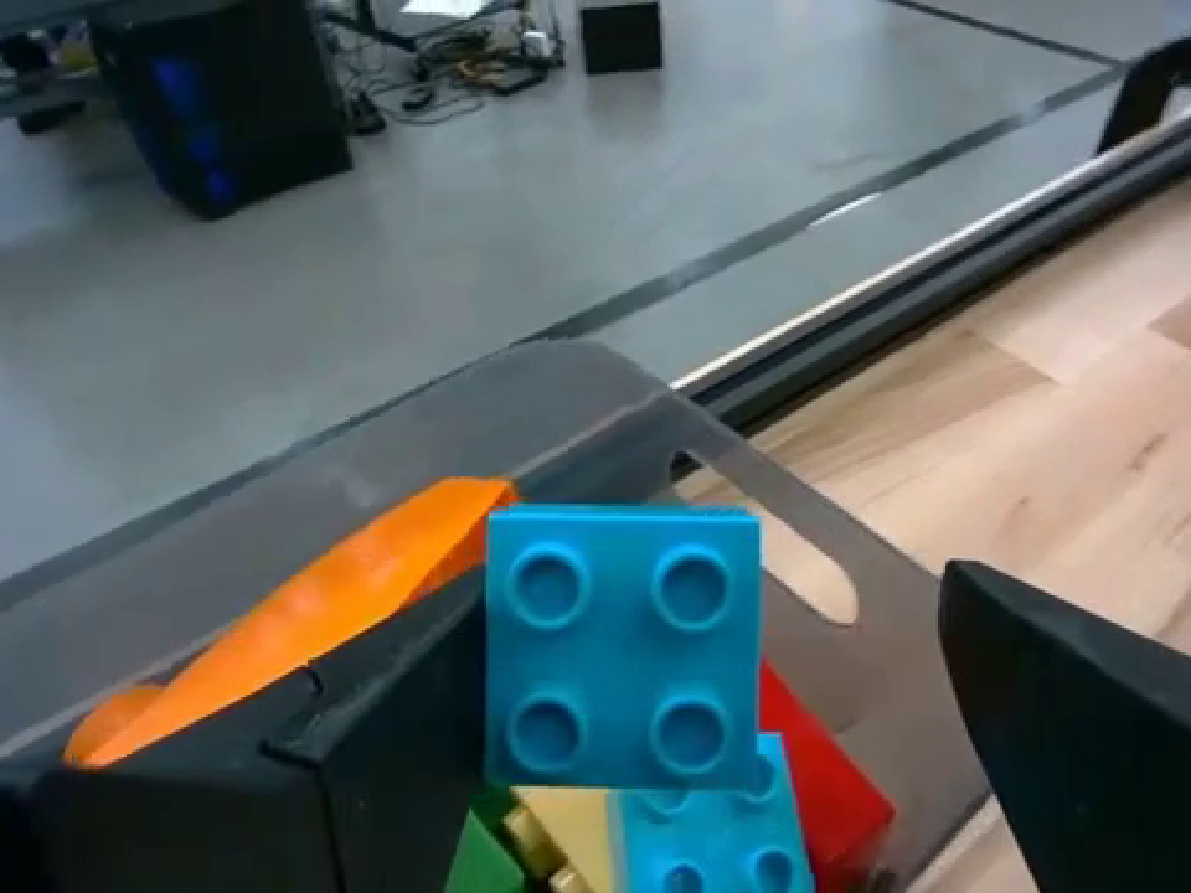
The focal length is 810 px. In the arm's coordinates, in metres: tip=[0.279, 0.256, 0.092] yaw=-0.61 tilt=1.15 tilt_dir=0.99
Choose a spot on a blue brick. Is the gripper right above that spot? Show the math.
Blue brick: at (626, 638)
Spot straight below the gripper: (729, 595)
Offset right in the picture: about -0.012 m
Offset up in the picture: about -0.014 m
Picture right, in the arm's axes = (cos(yaw), sin(yaw)) = (cos(-0.61), sin(-0.61)) = (0.820, -0.573)
Picture up, in the arm's axes = (-sin(yaw), cos(yaw)) = (0.573, 0.820)
Move = offset right * picture right + offset up * picture up = -0.012 * (0.820, -0.573) + (-0.014) * (0.573, 0.820) = (-0.018, -0.005) m
New position = tip + move = (0.279, 0.256) + (-0.018, -0.005) = (0.261, 0.251) m
Length of the move = sqrt((-0.018)^2 + (-0.005)^2) = 0.019 m
Lined up (within 0.02 m)? 0.019 < 0.02, so yes
